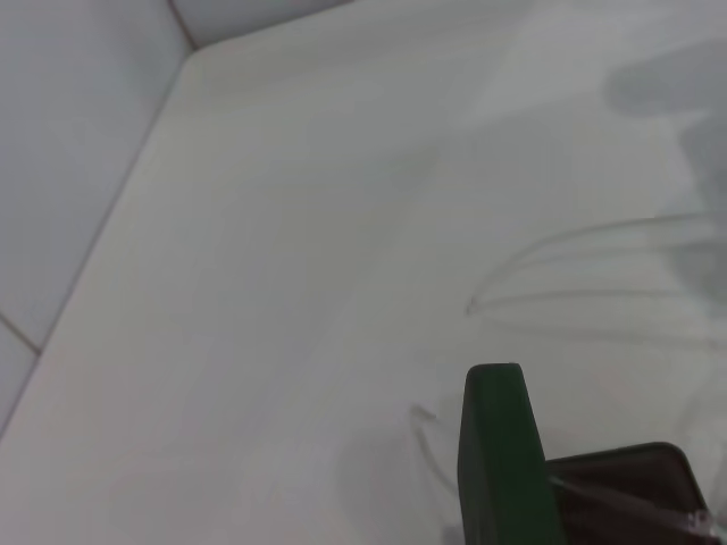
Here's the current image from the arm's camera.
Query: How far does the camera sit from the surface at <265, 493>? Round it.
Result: Approximately 0.35 meters.
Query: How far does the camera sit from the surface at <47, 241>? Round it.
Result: Approximately 0.50 meters.
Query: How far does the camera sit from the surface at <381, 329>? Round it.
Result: Approximately 0.40 meters.
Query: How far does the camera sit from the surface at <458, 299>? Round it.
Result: Approximately 0.39 meters.
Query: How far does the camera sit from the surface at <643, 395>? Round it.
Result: Approximately 0.31 meters.
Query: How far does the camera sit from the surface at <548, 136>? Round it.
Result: Approximately 0.46 meters.
